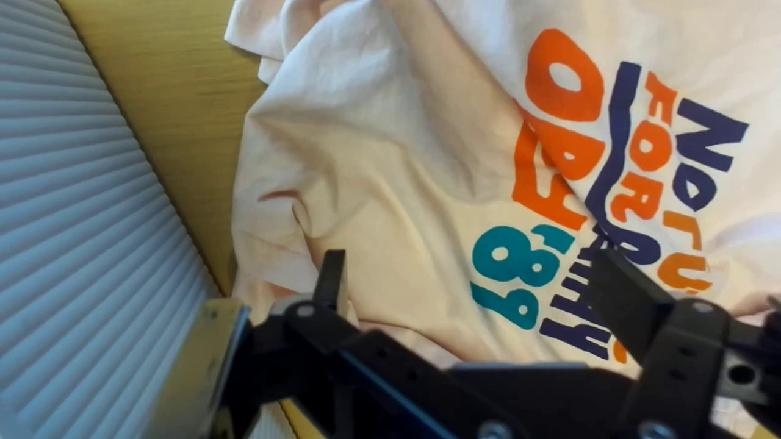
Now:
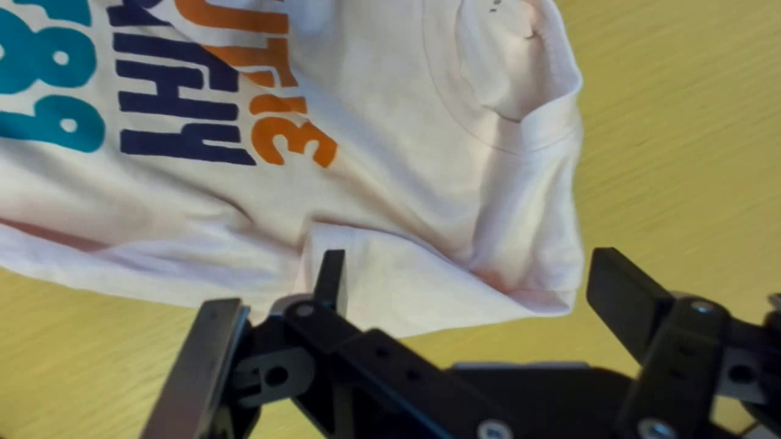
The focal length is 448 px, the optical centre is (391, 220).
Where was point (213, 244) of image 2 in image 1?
hidden
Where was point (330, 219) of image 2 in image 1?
hidden
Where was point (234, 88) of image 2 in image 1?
hidden
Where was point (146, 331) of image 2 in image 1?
out of view
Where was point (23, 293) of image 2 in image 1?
hidden
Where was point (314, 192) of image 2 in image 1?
hidden
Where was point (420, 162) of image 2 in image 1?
hidden
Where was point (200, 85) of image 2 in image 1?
hidden
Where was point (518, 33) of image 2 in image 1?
out of view
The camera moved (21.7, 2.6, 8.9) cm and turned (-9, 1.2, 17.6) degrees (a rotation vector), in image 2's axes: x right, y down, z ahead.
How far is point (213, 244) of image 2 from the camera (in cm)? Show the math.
Same point in image 1: hidden, so can't triangulate
Estimated depth ≈ 22.2 cm
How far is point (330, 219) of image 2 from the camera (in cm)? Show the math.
Same point in image 1: hidden, so can't triangulate
Estimated depth ≈ 23.5 cm
